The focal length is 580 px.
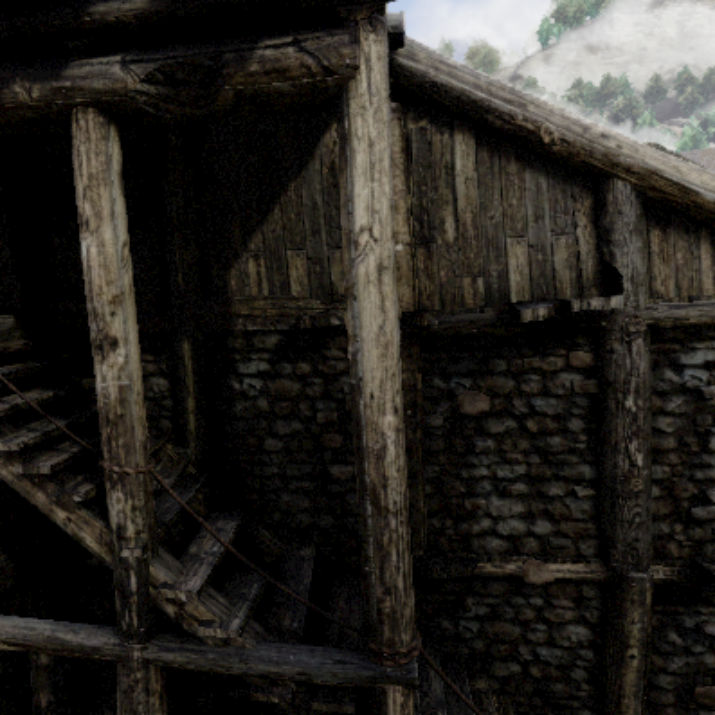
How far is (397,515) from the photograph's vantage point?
188 inches

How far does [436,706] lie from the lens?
234 inches

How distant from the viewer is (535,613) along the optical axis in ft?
23.2

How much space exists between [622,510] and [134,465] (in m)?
5.24

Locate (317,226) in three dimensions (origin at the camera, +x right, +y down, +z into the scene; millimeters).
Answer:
(-500, -1514, 6760)

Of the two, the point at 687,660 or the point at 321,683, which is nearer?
the point at 321,683

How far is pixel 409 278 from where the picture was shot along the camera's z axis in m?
6.71

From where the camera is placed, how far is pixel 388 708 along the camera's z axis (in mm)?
4901

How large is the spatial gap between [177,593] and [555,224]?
5431mm

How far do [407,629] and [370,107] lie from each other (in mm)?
4204

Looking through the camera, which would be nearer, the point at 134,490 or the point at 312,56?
the point at 312,56

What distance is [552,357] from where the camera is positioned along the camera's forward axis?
22.5 feet

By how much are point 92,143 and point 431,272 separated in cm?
382

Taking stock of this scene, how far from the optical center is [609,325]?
667cm

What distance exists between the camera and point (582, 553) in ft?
22.9

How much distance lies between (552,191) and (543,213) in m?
0.24

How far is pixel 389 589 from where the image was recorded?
4.81 metres

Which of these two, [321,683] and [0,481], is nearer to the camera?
[321,683]

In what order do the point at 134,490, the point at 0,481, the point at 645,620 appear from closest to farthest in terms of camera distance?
the point at 134,490, the point at 0,481, the point at 645,620

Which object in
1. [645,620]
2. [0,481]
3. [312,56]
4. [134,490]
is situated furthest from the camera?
[645,620]

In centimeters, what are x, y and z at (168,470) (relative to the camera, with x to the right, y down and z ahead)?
(-226, 135, 653)

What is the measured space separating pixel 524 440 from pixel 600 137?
10.8 feet

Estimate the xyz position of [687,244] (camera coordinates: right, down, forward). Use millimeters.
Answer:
(3372, -1167, 6707)
